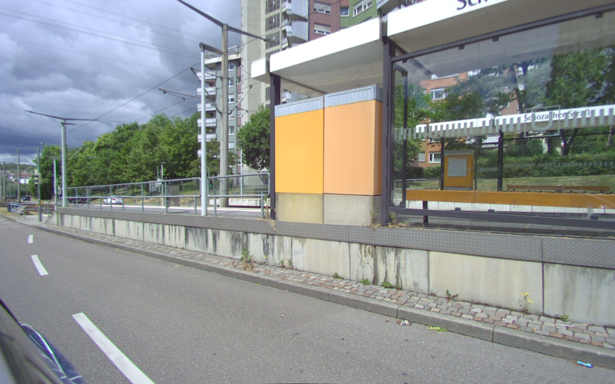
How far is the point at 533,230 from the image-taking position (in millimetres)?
3677

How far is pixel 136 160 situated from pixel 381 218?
52.0 m

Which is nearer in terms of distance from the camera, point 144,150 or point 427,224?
point 427,224

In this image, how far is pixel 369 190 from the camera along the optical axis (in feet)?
15.3

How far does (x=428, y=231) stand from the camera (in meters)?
4.12

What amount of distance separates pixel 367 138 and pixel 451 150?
45.6 inches

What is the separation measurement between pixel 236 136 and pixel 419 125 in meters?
54.3

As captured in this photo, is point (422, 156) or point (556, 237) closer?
point (556, 237)

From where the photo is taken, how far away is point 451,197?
4.16 metres

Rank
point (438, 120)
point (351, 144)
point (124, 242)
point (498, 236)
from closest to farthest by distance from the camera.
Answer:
point (498, 236), point (438, 120), point (351, 144), point (124, 242)

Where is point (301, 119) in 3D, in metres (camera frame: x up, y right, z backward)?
(1.17, -0.02, -5.41)

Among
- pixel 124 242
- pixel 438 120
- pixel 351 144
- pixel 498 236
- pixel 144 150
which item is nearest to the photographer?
pixel 498 236

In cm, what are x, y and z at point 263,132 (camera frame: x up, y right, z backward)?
(538, -376, -3033)

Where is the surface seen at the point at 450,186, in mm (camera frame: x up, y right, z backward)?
(62, 1875, -4066)

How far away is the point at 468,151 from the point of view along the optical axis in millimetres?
13487

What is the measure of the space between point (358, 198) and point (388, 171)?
2.15 feet

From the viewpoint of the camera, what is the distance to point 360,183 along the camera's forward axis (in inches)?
187

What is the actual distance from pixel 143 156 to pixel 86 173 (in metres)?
25.1

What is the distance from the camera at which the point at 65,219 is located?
14.7m

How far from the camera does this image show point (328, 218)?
16.8ft

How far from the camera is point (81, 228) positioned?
1311 cm

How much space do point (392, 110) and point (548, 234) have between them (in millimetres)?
2350

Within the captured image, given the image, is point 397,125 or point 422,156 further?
point 397,125
